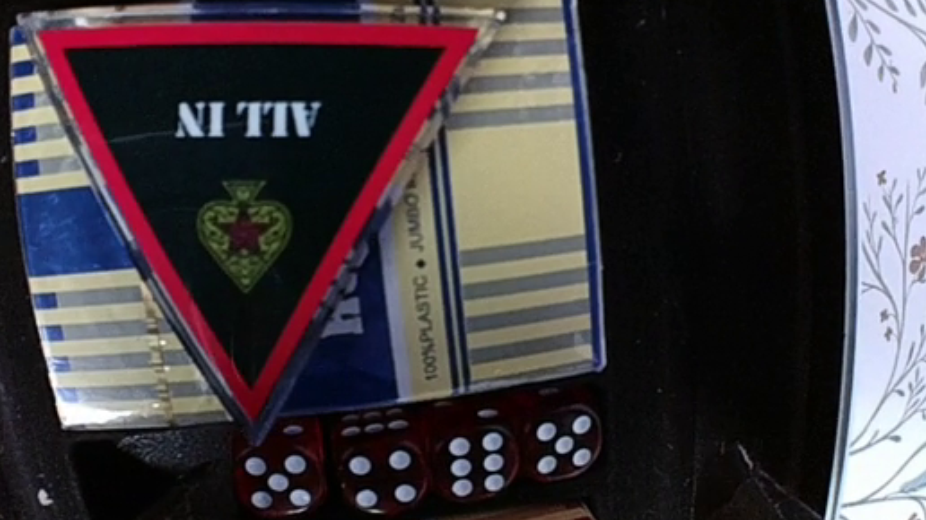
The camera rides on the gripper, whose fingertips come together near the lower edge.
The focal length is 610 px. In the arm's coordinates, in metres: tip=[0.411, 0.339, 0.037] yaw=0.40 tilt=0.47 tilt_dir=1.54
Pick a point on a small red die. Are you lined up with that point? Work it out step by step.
Small red die: at (472, 440)
Spot straight below the gripper: (463, 482)
Gap right in the image ≈ 0.002 m
Gap up in the image ≈ 0.009 m
Image right, in the arm's axes = (cos(yaw), sin(yaw)) = (cos(0.40), sin(0.40)) = (0.921, 0.389)
Image up, in the arm's axes = (-sin(yaw), cos(yaw)) = (-0.389, 0.921)
Move = gap right × image right + gap up × image up = 0.002 × (0.921, 0.389) + 0.009 × (-0.389, 0.921) = (-0.002, 0.009) m
Target = tip + move = (0.411, 0.339) + (-0.002, 0.009) = (0.409, 0.348) m
Length of the move = √((-0.002)² + 0.009²) = 0.009 m
Lined up (within 0.02 m)? 0.009 < 0.02, so yes
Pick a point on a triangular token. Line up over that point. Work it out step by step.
Triangular token: at (241, 144)
Spot straight below the gripper: (463, 482)
Gap right in the image ≈ -0.032 m
Gap up in the image ≈ 0.059 m
Image right, in the arm's axes = (cos(yaw), sin(yaw)) = (cos(0.40), sin(0.40)) = (0.921, 0.389)
Image up, in the arm's axes = (-sin(yaw), cos(yaw)) = (-0.389, 0.921)
Move = gap right × image right + gap up × image up = -0.032 × (0.921, 0.389) + 0.059 × (-0.389, 0.921) = (-0.052, 0.042) m
Target = tip + move = (0.411, 0.339) + (-0.052, 0.042) = (0.359, 0.381) m
Length of the move = √((-0.052)² + 0.042²) = 0.067 m
Lined up to begin with (within 0.02 m)? 0.067 ≥ 0.02, so no
